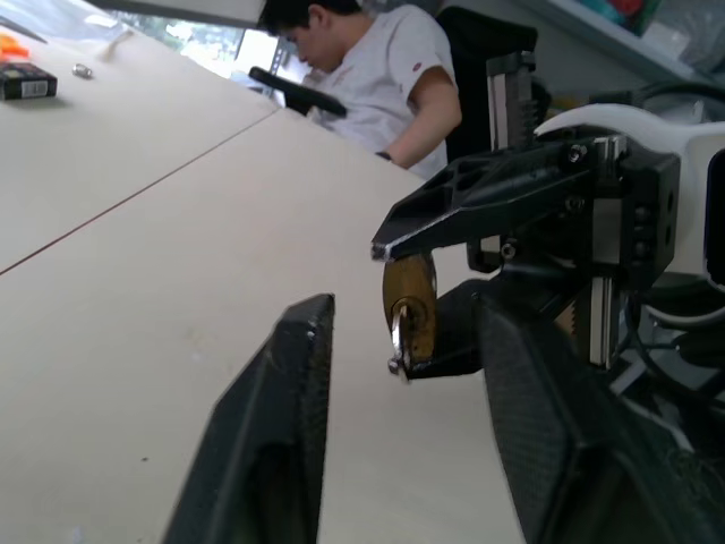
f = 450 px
Would you say pixel x=461, y=206 lies more than 7 centimeters from where the camera is? Yes or no? Answer: yes
How far is it from the person at x=381, y=69 over to pixel x=583, y=134? No need to be exact. Answer: roughly 89 centimeters
How far back from the lens is pixel x=583, y=134? No need to be exact. Answer: roughly 15 centimeters
How far does the camera sit from the person at x=381, y=69? No need to be exact. Answer: roughly 95 centimeters
Would you say pixel x=99, y=70 sits under 30 centimeters away from the camera? Yes or no? Answer: no
How far away does pixel x=699, y=136 sit from the point where this was shot? No need to be exact. Answer: roughly 14 centimeters
